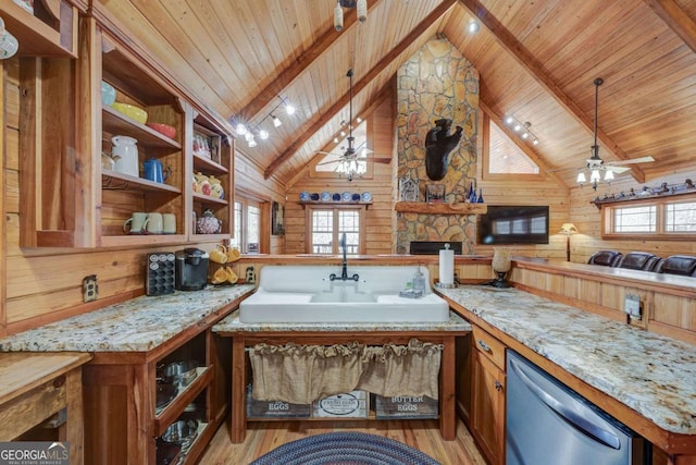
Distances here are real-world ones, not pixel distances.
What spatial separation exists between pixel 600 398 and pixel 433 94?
5.49m

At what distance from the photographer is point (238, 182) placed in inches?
144

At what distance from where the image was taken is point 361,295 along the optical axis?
2.26 metres

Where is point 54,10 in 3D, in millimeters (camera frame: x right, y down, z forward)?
(-1042, -789, 1056)

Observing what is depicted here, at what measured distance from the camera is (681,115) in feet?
13.8

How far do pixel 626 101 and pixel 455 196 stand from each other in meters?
2.75

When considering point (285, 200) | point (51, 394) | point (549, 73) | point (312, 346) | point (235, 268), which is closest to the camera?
point (51, 394)

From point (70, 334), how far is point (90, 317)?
252 millimetres

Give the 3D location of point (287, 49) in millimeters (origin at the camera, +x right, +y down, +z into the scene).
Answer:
(-542, -1642, 2668)

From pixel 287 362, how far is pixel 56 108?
5.32 ft

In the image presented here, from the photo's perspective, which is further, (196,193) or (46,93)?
(196,193)

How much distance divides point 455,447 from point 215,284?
6.39 feet

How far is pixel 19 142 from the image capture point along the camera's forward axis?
3.77 feet

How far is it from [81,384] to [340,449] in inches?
55.3

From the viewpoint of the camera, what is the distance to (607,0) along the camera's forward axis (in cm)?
338

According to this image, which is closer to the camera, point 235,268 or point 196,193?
point 196,193

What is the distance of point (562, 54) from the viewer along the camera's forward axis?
431cm

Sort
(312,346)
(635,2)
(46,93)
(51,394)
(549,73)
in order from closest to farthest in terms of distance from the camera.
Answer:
1. (51,394)
2. (46,93)
3. (312,346)
4. (635,2)
5. (549,73)

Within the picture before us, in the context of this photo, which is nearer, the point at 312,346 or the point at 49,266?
the point at 49,266

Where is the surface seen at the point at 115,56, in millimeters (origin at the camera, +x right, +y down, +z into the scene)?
(-1039, -788, 1328)

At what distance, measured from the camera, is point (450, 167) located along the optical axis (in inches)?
213

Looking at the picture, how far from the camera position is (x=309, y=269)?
229 centimetres

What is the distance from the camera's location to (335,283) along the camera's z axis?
2258mm
